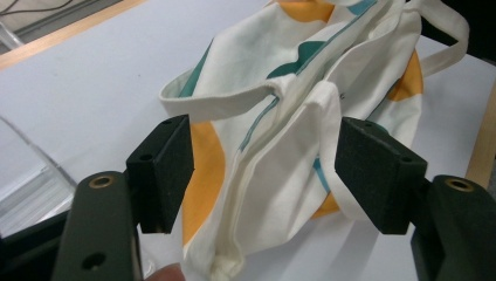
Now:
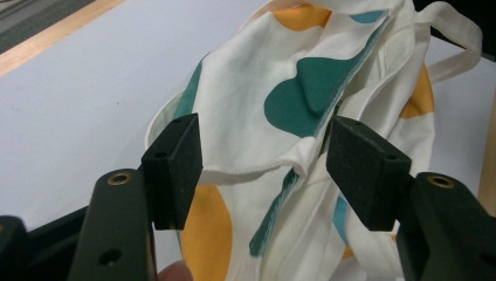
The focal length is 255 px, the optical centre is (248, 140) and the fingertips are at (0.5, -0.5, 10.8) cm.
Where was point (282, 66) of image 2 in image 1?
[286, 52]
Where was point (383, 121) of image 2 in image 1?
[369, 94]
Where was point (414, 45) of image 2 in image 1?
[403, 29]
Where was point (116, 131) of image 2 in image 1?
[135, 97]
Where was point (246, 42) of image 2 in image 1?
[253, 24]
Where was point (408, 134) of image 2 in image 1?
[398, 113]
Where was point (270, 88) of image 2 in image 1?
[273, 68]
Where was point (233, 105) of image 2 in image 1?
[237, 75]
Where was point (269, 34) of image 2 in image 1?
[275, 22]
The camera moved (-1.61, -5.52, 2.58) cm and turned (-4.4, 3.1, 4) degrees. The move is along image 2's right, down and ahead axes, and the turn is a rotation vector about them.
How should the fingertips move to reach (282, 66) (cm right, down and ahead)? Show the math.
Match in image 1: (286, 52)
Lens distortion: small
Corrected for the turn = (286, 52) rotated by (4.4, -3.1, -4) degrees = (266, 28)
Parallax in y = 28 - 66 = -38 px
Pixels from centre = 28 - 140 = -112 px
Depth = (focal length · move down - pixels from centre · move ahead) / parallax = (255 · (-5.52) - (-112) · 2.58) / (-38) = (-1407.6 - (-288.96)) / (-38) = -1118.64 / (-38) = 29.4 cm
Right of the camera ≈ 4.0 cm
Down from the camera ≈ -8.7 cm
Offset = (right, down, depth) - fingertips = (4.0, -8.7, 29.4) - (0.5, -0.5, 10.8) = (3.5, -8.2, 18.6) cm
Between the fingers? no
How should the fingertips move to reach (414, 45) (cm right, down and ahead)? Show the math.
Match in image 1: (403, 29)
Lens distortion: small
Corrected for the turn = (403, 29) rotated by (4.4, -3.1, -4) degrees = (381, -2)
Parallax in y = -2 - 45 = -47 px
Pixels from centre = -2 - 140 = -142 px
Depth = (focal length · move down - pixels from centre · move ahead) / parallax = (255 · (-5.52) - (-142) · 2.58) / (-47) = (-1407.6 - (-366.36)) / (-47) = -1041.24 / (-47) = 22.2 cm
Right of the camera ≈ 14.7 cm
Down from the camera ≈ -8.4 cm
Offset = (right, down, depth) - fingertips = (14.7, -8.4, 22.2) - (0.5, -0.5, 10.8) = (14.2, -7.9, 11.4) cm
Between the fingers? no
